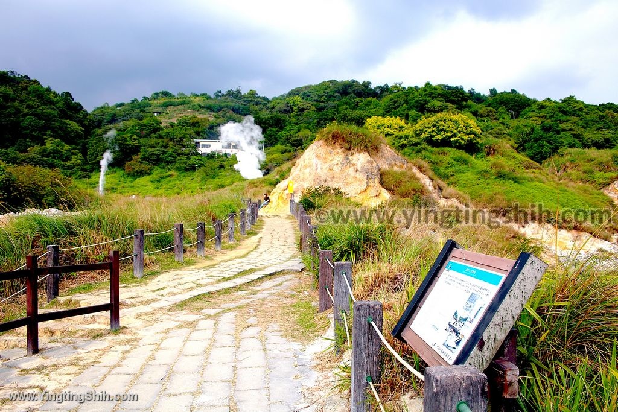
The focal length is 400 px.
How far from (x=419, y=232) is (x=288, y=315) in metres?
2.56

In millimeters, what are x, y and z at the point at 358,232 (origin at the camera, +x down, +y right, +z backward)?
(408, 765, -6215)

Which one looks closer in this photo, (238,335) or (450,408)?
(450,408)

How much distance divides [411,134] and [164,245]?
29457mm

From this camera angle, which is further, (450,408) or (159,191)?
(159,191)

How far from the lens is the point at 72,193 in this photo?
44.2 feet

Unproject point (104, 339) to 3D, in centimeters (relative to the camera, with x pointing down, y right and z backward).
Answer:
(149, -229, -453)

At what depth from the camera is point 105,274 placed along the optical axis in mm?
7309

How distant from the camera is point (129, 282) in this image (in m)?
7.05

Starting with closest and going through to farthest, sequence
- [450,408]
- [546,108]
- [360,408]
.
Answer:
1. [450,408]
2. [360,408]
3. [546,108]

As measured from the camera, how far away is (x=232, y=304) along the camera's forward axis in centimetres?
593

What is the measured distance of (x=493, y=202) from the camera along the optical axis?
2422cm

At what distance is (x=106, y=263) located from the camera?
4801 millimetres

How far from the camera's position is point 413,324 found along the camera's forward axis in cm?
232

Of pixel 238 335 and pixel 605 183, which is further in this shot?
pixel 605 183

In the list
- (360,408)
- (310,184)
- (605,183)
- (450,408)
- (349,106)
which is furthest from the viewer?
(349,106)

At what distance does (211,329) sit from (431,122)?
32748 mm

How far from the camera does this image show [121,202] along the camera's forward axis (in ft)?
37.7

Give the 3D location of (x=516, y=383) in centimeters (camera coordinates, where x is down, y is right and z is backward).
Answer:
(77, 90, -175)

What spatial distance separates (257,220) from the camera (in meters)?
18.9

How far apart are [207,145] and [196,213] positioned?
53635 millimetres

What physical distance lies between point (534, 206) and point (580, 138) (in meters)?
17.4

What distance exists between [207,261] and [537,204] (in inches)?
778
